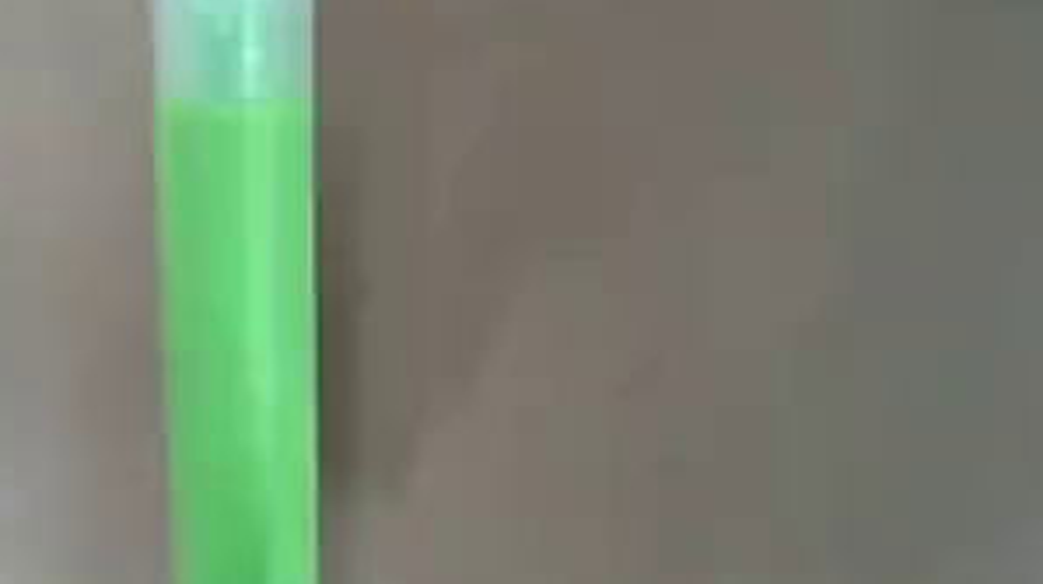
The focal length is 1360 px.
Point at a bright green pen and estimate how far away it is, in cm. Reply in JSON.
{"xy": [232, 309], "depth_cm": 12.7}
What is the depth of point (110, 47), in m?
0.19
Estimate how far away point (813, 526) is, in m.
0.21
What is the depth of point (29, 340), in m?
0.20
